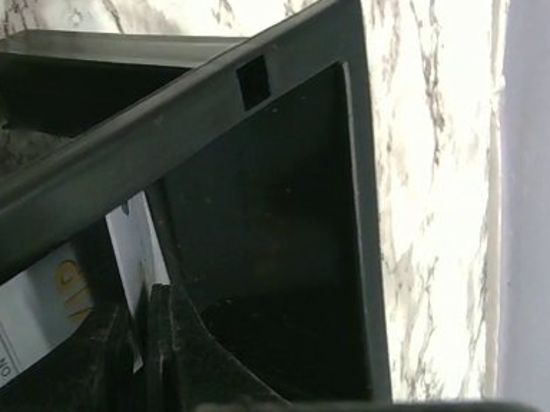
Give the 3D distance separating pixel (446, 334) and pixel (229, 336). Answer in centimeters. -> 28.6 centimeters
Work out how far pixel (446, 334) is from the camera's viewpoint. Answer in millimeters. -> 442 millimeters
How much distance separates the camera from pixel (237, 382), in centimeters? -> 8.6 centimeters
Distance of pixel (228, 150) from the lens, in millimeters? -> 148 millimeters
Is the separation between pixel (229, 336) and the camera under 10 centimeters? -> no
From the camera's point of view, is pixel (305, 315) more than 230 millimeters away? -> no
